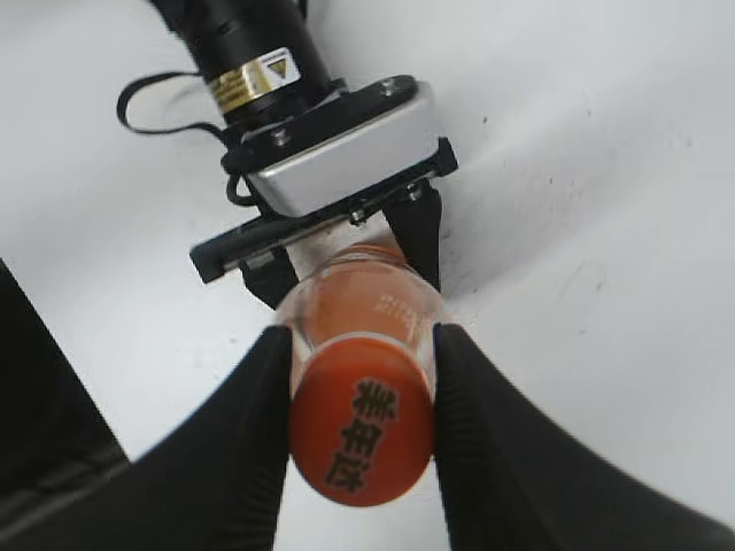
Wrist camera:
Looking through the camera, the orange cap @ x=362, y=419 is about 102 mm away.
